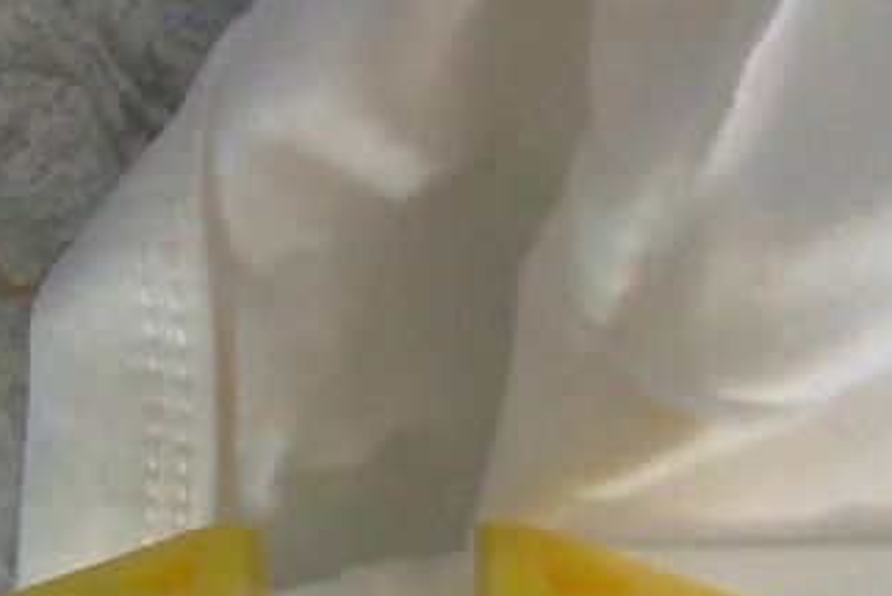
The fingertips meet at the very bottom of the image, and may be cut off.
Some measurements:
To bring the tool in line with the white cloth at [693, 167], nudge it right.
Looking through the wrist camera, the vertical separation between the gripper's forward line and the white cloth at [693, 167] is 1.6 in up.
